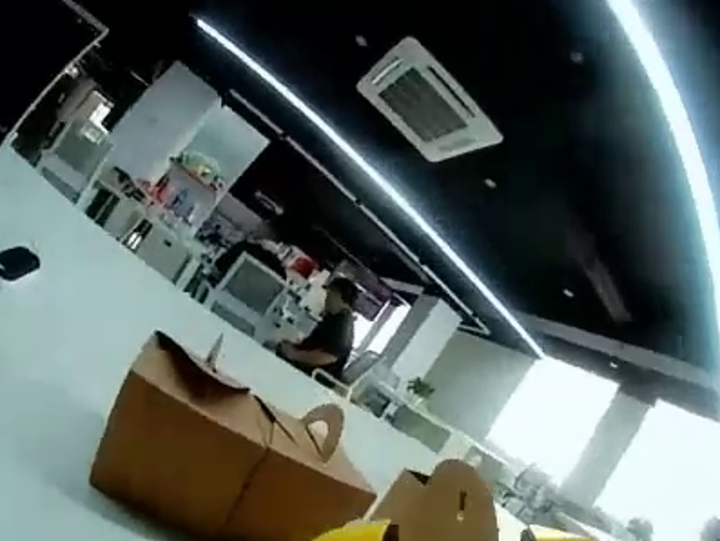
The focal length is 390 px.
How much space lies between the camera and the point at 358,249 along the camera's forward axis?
4.623 metres

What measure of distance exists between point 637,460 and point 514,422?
4.919ft

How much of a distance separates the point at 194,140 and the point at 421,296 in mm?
3161

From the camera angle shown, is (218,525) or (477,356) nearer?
(218,525)

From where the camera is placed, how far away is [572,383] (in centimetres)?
359.9

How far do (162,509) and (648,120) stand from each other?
226.4 cm

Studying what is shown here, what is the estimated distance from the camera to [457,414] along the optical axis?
13.467 feet

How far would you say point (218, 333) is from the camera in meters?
0.572

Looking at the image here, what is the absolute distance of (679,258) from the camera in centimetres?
191.8

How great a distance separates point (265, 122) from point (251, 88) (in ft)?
1.766

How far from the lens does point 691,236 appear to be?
5.689 feet

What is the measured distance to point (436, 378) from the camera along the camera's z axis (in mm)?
4531

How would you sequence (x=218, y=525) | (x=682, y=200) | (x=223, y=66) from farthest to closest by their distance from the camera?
(x=223, y=66)
(x=682, y=200)
(x=218, y=525)

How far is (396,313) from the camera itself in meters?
4.571

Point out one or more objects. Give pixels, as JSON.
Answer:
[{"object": "square ceiling vent", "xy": [425, 97]}]

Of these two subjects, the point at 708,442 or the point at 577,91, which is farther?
the point at 708,442

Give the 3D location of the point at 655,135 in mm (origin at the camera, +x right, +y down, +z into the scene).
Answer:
(1478, -837, 1512)

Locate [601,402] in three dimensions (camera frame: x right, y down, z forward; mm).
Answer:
(2527, 1326, 3270)
